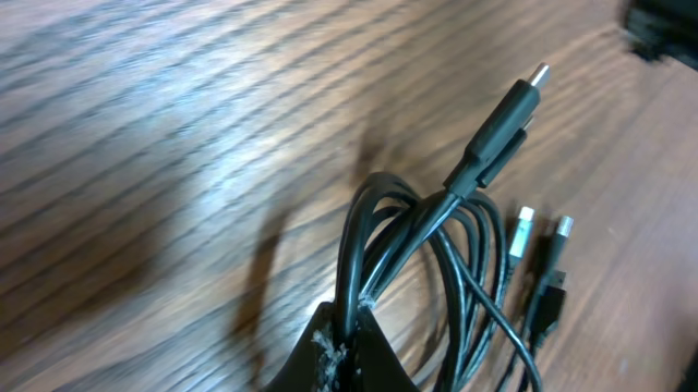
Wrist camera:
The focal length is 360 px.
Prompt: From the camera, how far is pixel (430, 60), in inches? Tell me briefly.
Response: The distance from the camera to pixel (430, 60) is 6.3 inches.

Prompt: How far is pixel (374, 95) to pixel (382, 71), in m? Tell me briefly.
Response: Pixel (382, 71) lies at a distance from pixel (374, 95) of about 0.011 meters.

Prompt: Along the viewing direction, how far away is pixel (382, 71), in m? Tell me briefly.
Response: The distance between the lens and pixel (382, 71) is 0.147 meters.

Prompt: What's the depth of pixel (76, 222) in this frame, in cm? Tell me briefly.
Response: The camera sees pixel (76, 222) at a depth of 9.7 centimeters.

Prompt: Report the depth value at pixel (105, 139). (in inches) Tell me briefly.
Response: Seen from the camera, pixel (105, 139) lies at a depth of 3.9 inches.

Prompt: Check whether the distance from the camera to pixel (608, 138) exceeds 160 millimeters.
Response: Yes.

